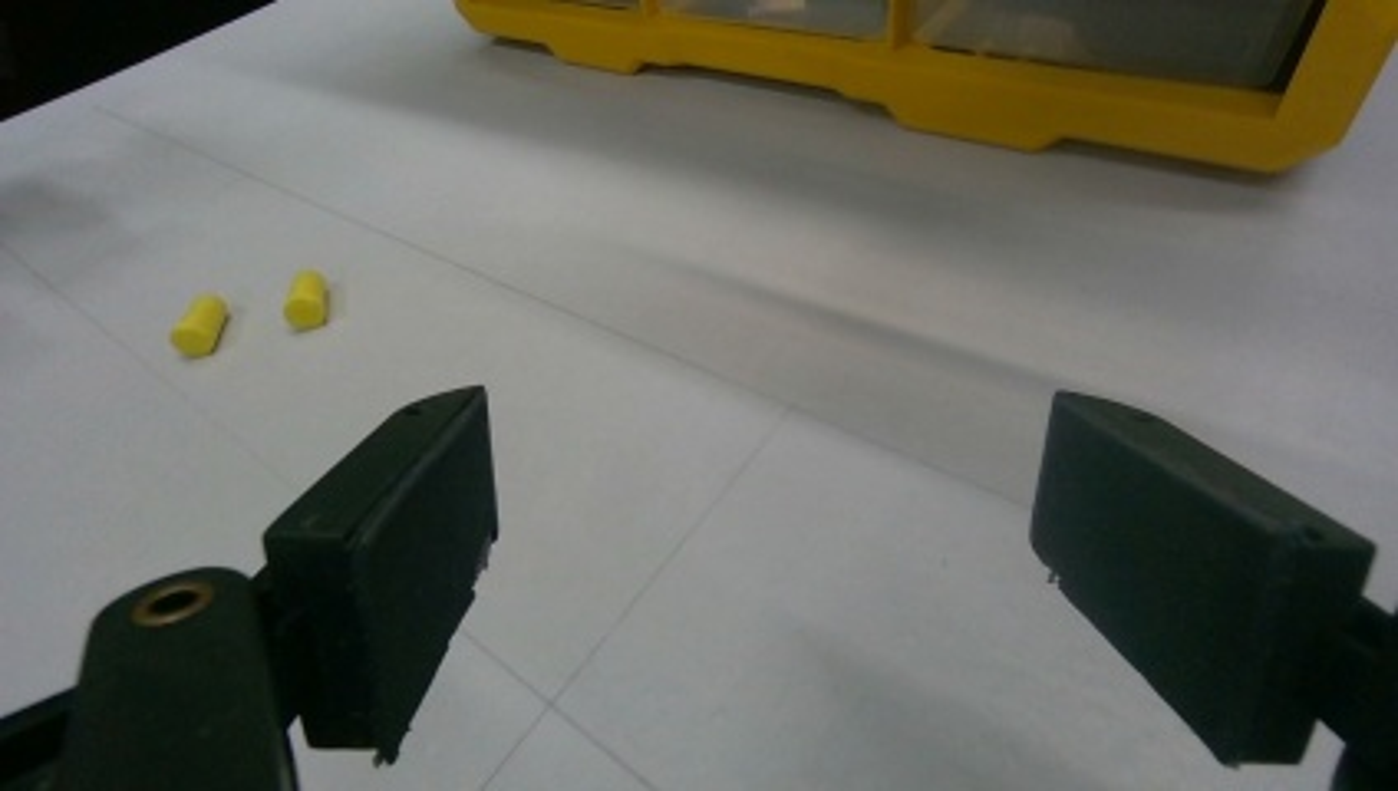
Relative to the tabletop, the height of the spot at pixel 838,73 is 1.7 centimeters.
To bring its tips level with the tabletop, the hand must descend 5.7 centimeters.
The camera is 14.7 centimeters above the tabletop.
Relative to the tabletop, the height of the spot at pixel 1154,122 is 1.9 centimeters.
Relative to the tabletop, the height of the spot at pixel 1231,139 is 1.7 centimeters.
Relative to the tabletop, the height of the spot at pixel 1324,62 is 4.0 centimeters.
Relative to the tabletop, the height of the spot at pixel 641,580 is 0.0 centimeters.
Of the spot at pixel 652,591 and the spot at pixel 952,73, the spot at pixel 952,73 is higher.
